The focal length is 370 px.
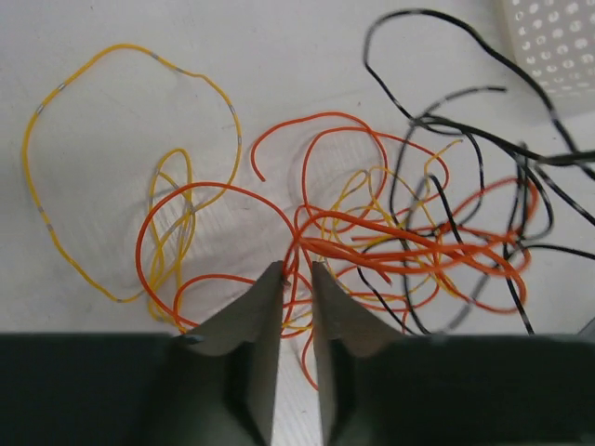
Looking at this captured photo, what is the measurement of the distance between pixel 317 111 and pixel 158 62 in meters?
0.084

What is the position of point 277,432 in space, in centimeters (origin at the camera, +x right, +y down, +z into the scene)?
(-0.4, 10.8, 19.5)

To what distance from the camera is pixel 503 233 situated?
273 millimetres

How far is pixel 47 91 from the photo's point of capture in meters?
0.151

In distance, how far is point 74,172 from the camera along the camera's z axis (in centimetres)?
15.5

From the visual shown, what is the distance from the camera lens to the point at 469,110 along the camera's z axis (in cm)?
25.6

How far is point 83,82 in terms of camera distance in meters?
0.156

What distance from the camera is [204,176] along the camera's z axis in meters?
0.177

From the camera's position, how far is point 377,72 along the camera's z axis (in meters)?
0.221

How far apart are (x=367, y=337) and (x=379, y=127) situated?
17.5cm

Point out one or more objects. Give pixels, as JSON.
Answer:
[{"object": "long yellow cable", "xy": [57, 90]}]

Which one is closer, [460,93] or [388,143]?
[388,143]

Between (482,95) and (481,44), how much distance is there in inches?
1.56

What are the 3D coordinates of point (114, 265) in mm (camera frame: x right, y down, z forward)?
(-75, 15, 161)

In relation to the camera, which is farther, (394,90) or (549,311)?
(549,311)

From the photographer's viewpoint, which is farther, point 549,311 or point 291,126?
point 549,311

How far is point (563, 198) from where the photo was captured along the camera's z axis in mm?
309

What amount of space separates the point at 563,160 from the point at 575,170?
0.83 inches
